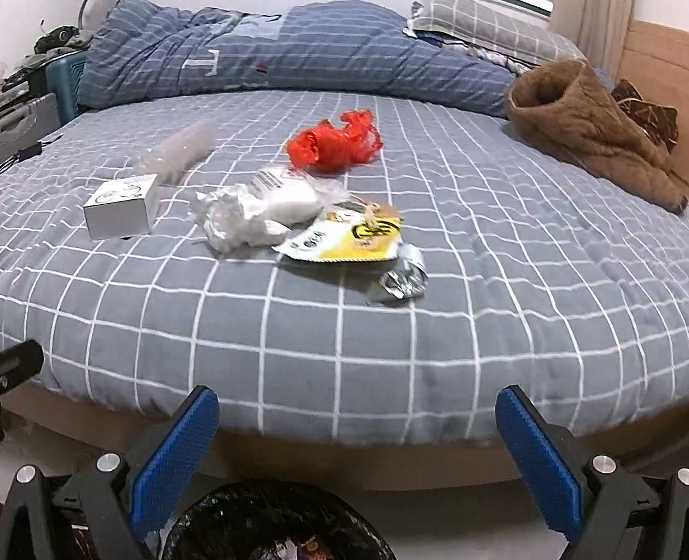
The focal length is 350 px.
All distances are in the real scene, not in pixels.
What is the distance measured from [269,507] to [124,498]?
0.386 meters

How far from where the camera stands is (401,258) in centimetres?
23.5

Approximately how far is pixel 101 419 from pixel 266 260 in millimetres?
257

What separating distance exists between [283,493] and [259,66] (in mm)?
1019

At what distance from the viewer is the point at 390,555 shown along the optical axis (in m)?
0.291

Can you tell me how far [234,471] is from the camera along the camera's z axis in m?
0.343

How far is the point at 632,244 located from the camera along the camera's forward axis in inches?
13.53

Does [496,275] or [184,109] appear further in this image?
[184,109]

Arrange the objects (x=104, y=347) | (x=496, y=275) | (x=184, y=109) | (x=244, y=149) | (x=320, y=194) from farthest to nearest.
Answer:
1. (x=184, y=109)
2. (x=244, y=149)
3. (x=320, y=194)
4. (x=496, y=275)
5. (x=104, y=347)

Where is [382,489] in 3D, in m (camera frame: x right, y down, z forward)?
(0.044, 0.253, 0.360)

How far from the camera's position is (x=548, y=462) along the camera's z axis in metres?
0.066

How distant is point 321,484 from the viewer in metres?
0.351

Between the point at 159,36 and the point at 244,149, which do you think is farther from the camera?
the point at 159,36

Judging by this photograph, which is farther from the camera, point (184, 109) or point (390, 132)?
point (184, 109)

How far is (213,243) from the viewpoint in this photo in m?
0.264

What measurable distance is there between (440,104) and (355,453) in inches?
38.04

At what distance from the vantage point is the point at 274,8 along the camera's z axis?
0.975 meters

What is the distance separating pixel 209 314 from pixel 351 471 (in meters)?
0.217

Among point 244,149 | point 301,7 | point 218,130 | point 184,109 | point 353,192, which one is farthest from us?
point 301,7

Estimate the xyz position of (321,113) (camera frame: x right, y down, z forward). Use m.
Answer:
(-0.053, -0.371, 0.705)

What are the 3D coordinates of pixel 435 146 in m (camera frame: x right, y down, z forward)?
(0.154, -0.230, 0.545)

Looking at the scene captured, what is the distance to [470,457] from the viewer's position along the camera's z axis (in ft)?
0.952

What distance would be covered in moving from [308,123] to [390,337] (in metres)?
0.535
